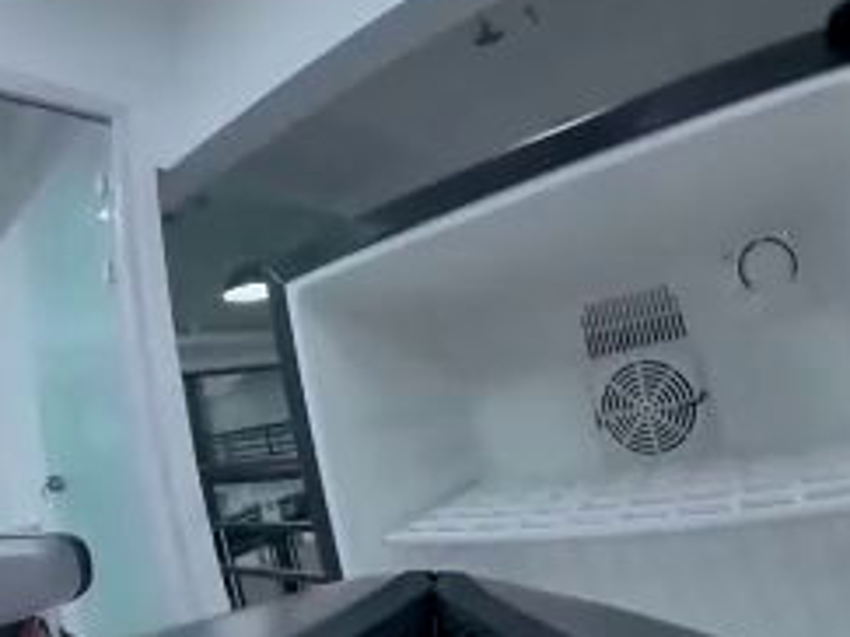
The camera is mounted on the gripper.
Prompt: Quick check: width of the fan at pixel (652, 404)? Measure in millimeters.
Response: Approximately 81 millimeters.

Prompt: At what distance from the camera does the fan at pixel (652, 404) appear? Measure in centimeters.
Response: Approximately 43 centimeters.

